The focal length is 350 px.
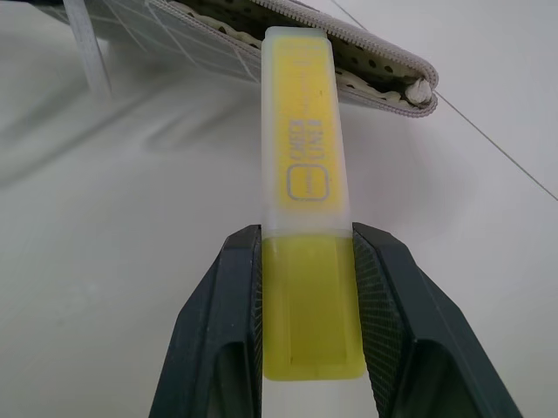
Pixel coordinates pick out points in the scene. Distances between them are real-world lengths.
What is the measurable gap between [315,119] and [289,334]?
62 mm

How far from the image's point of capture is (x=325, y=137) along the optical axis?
10.1 centimetres

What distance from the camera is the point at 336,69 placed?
13.6cm

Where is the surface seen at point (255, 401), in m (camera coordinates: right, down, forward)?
(-0.004, 0.037, 0.065)

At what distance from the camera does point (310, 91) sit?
109 mm

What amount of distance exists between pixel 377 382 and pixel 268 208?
48mm

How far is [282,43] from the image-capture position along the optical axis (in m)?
0.116

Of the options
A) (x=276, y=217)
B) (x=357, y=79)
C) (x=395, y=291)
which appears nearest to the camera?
(x=395, y=291)

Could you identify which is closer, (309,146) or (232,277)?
(232,277)

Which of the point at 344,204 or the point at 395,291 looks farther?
the point at 344,204

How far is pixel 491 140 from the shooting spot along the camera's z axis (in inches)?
9.88

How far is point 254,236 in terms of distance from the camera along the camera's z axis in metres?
0.084

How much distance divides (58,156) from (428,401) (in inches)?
8.20

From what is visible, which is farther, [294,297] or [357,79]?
[357,79]

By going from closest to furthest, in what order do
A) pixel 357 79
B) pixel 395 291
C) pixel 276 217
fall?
1. pixel 395 291
2. pixel 276 217
3. pixel 357 79

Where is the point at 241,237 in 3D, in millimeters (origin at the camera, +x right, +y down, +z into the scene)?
(-8, 7, 83)

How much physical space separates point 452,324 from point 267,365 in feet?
0.140

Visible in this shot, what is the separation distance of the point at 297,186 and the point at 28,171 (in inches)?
6.66

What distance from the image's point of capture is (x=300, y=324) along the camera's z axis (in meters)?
0.080

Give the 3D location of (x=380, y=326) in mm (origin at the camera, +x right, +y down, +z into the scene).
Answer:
(21, 23, 68)

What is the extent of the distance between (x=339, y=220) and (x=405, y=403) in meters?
0.043

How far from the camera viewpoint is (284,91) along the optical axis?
10.7 centimetres

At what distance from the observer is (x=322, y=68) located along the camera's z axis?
0.372 feet
